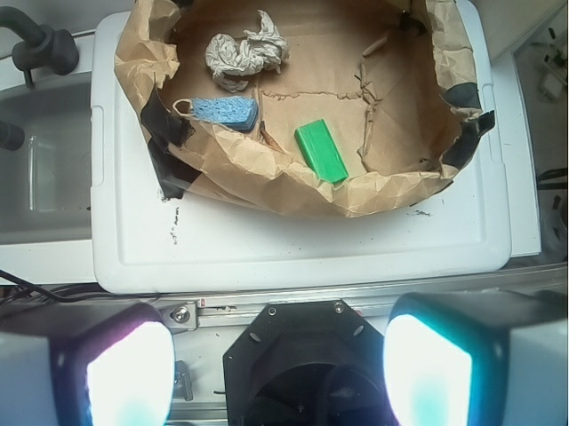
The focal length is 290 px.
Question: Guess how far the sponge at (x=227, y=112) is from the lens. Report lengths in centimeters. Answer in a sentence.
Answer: The camera is 27 centimetres from the sponge at (x=227, y=112).

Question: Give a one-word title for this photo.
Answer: Decluttering

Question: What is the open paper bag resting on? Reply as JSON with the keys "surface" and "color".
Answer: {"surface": "plastic tray or lid", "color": "white"}

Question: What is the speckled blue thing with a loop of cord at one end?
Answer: A blue sponge

